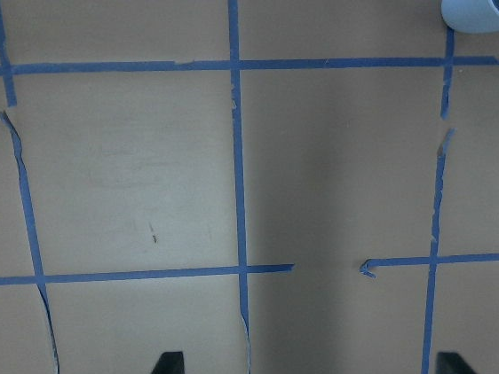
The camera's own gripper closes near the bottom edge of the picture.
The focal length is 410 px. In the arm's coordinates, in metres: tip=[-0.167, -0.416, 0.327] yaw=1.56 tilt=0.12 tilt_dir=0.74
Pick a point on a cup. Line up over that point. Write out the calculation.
Cup: at (482, 15)
Going straight down, the gripper lands at: (264, 207)
Gap right in the picture ≈ 0.201 m
Gap up in the picture ≈ 0.190 m
Picture right, in the arm's axes = (cos(yaw), sin(yaw)) = (cos(1.56), sin(1.56)) = (0.011, 1.000)
Picture up, in the arm's axes = (-sin(yaw), cos(yaw)) = (-1.000, 0.011)
Move = gap right · picture right + gap up · picture up = 0.201 · (0.011, 1.000) + 0.190 · (-1.000, 0.011) = (-0.188, 0.203) m
New position = tip + move = (-0.167, -0.416) + (-0.188, 0.203) = (-0.355, -0.213) m
Distance to move = √((-0.188)² + 0.203²) = 0.277 m
Already lined up (within 0.02 m)? 0.277 ≥ 0.02, so no
